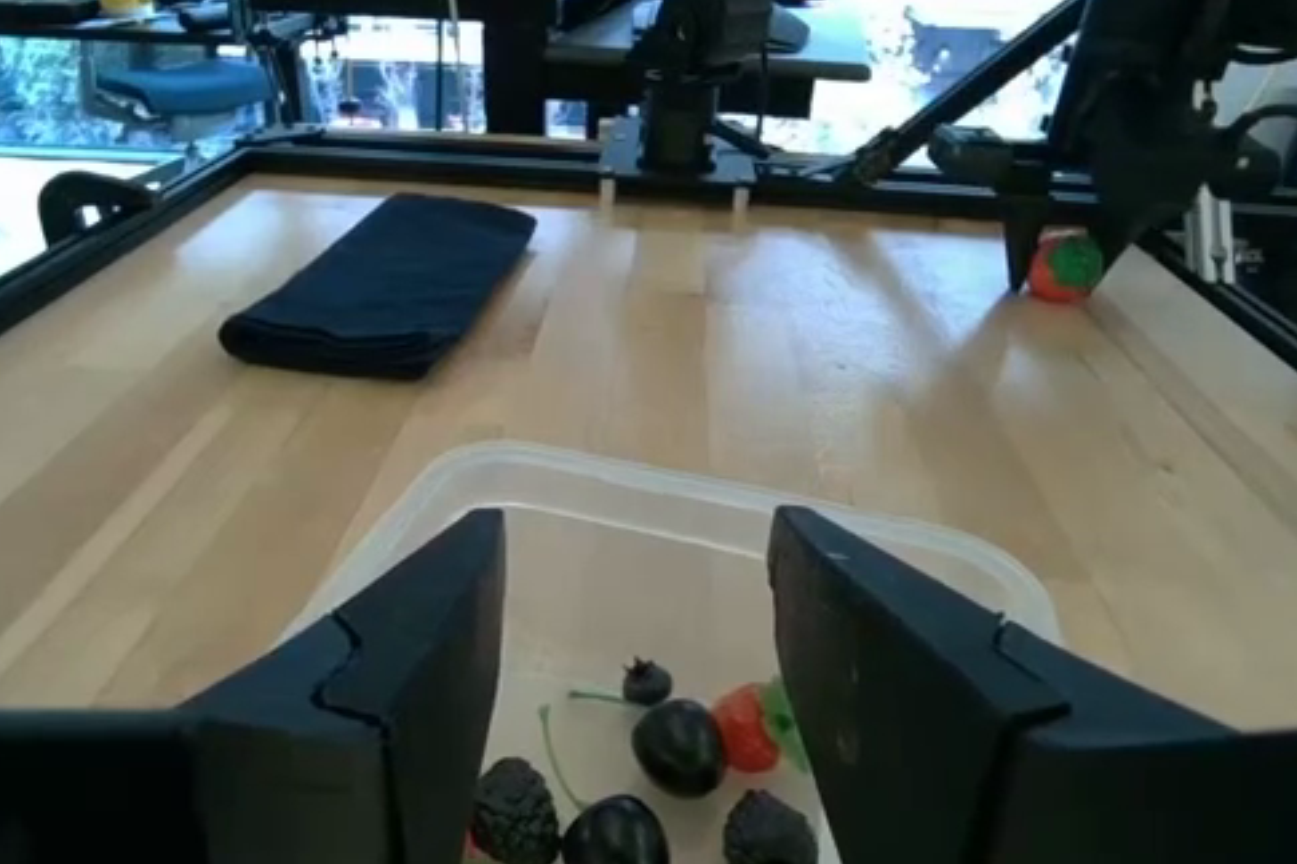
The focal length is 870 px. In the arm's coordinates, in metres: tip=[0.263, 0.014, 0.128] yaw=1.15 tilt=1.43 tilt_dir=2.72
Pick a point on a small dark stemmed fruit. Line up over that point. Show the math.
Small dark stemmed fruit: pixel (629, 825)
Going straight down, the gripper lands: below the image
Error right in the image ≈ 0.011 m
Error up in the image ≈ 0.052 m
Image right, in the arm's axes = (cos(yaw), sin(yaw)) = (cos(1.15), sin(1.15)) = (0.408, 0.913)
Image up, in the arm's axes = (-sin(yaw), cos(yaw)) = (-0.913, 0.408)
Move = error right * image right + error up * image up = 0.011 * (0.408, 0.913) + 0.052 * (-0.913, 0.408) = (-0.043, 0.031) m
New position = tip + move = (0.263, 0.014) + (-0.043, 0.031) = (0.220, 0.045) m
Distance to move = sqrt((-0.043)^2 + 0.031^2) = 0.053 m
Lined up to begin with (within 0.02 m)? 0.053 >= 0.02, so no
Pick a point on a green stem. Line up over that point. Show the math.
Green stem: pixel (576, 803)
Going straight down, the gripper lands: below the image
Error right in the image ≈ -0.002 m
Error up in the image ≈ 0.071 m
Image right, in the arm's axes = (cos(yaw), sin(yaw)) = (cos(1.15), sin(1.15)) = (0.408, 0.913)
Image up, in the arm's axes = (-sin(yaw), cos(yaw)) = (-0.913, 0.408)
Move = error right * image right + error up * image up = -0.002 * (0.408, 0.913) + 0.071 * (-0.913, 0.408) = (-0.066, 0.027) m
New position = tip + move = (0.263, 0.014) + (-0.066, 0.027) = (0.197, 0.041) m
Distance to move = sqrt((-0.066)^2 + 0.027^2) = 0.071 m
Lined up to begin with (within 0.02 m)? 0.071 >= 0.02, so no
